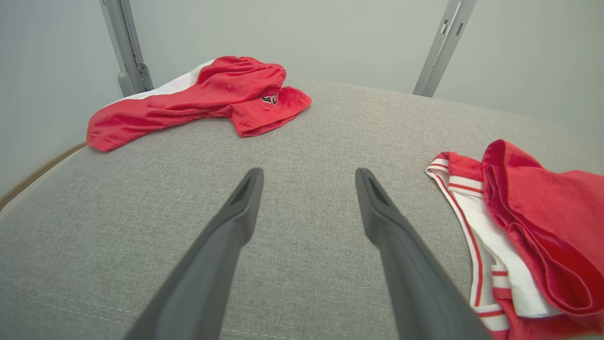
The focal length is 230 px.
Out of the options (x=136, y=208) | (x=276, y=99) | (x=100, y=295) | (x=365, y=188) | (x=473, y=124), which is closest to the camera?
(x=365, y=188)

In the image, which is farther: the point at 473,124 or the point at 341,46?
the point at 341,46

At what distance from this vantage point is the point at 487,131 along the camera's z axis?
36.6cm

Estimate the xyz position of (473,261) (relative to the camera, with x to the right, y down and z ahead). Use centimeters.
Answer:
(15.0, 8.6, 19.5)

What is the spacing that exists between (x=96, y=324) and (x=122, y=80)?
77.1cm

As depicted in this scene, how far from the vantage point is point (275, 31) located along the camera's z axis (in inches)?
28.35

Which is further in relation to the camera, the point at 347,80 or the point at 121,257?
the point at 347,80

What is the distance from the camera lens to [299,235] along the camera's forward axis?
19.9cm

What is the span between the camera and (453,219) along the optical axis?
0.733 feet

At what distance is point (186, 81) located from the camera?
39.1 cm

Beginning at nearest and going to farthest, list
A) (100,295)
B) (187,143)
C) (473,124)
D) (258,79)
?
1. (100,295)
2. (187,143)
3. (258,79)
4. (473,124)

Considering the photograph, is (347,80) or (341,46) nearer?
(341,46)

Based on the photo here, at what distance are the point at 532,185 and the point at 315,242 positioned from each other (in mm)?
225

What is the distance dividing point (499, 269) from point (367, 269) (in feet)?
0.343

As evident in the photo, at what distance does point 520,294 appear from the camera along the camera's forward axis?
0.528 feet

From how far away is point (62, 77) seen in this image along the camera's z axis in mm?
507

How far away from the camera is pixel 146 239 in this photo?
7.28 inches

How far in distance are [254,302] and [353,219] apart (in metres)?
0.107

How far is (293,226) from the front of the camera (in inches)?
8.03

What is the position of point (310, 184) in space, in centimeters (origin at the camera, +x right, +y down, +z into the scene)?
(1.0, 2.3, 23.8)

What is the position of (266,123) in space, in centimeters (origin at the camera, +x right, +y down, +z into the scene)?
(-4.3, -5.0, 29.3)

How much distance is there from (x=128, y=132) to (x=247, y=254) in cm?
21.1

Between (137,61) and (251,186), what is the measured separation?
948mm
